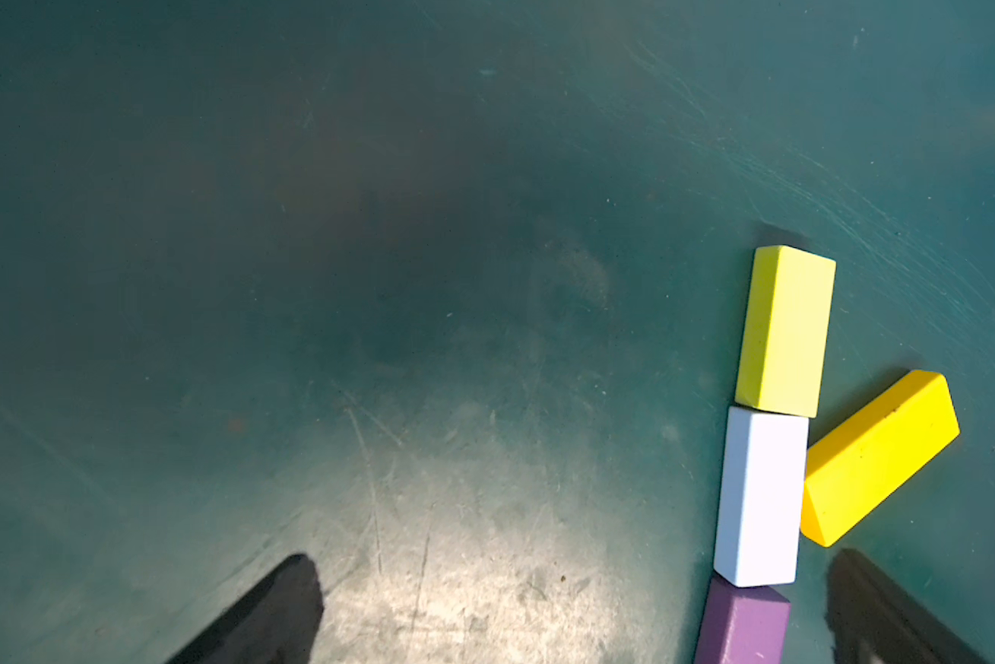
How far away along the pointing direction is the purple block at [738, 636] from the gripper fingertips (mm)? Looks like 46 mm.
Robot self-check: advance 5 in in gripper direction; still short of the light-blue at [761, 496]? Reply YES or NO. NO
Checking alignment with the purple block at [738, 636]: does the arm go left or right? right
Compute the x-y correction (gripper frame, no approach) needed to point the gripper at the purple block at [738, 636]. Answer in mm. The gripper should go 60 mm right and 110 mm down.
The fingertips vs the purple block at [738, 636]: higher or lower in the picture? In the picture, the fingertips appear higher than the purple block at [738, 636].
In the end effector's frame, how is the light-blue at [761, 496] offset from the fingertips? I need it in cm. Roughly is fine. In the gripper's own frame, the offset from the fingertips to the light-blue at [761, 496] is 7 cm right, 7 cm down and 7 cm forward.
